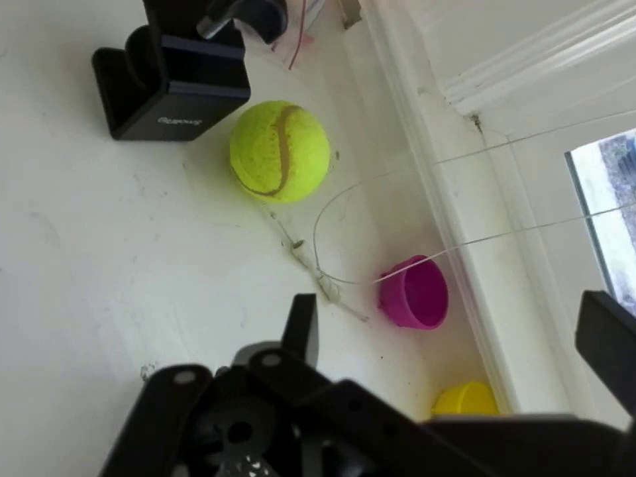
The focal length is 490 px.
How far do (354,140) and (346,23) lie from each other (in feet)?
0.363

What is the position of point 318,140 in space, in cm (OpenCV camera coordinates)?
(0.1, -6.2, 30.7)

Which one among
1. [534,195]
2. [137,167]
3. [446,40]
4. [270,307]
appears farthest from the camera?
[534,195]

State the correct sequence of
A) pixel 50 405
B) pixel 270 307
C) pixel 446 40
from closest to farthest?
pixel 50 405
pixel 270 307
pixel 446 40

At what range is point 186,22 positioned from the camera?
238mm

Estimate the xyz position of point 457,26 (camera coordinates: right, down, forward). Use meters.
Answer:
(0.108, -0.165, 0.370)

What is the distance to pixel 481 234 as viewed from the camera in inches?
16.00

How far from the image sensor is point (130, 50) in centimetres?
24.6

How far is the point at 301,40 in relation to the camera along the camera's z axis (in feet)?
1.336

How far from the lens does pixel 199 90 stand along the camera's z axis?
244mm

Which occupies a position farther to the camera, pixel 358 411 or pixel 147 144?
pixel 147 144

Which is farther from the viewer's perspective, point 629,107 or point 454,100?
point 454,100

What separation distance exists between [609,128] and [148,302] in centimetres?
36.5

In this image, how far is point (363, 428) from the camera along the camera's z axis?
0.276 feet

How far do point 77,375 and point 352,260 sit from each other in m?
0.210

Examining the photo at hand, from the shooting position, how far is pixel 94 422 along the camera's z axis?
242 millimetres

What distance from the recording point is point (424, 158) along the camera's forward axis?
1.256 feet

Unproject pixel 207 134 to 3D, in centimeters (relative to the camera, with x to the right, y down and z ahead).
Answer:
(-7.1, -6.8, 32.3)

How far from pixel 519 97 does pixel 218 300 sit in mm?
294

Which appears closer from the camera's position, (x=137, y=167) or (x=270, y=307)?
(x=137, y=167)

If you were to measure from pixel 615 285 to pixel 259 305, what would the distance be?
0.327 m

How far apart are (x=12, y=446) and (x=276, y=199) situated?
17.9cm

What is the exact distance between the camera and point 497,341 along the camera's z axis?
0.389 metres
